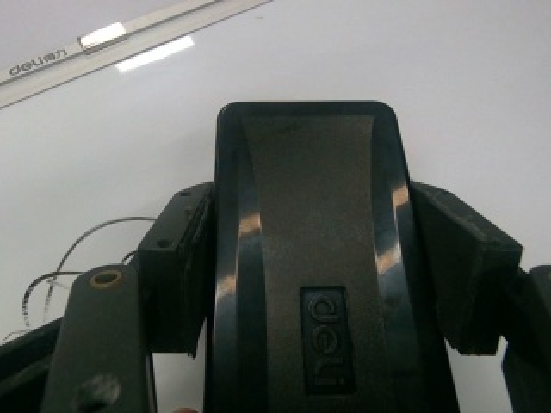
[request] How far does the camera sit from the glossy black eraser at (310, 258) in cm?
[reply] roughly 7.9 centimeters
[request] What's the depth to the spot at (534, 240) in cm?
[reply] roughly 12.2 centimeters
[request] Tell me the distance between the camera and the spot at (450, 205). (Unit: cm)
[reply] roughly 8.1 centimeters
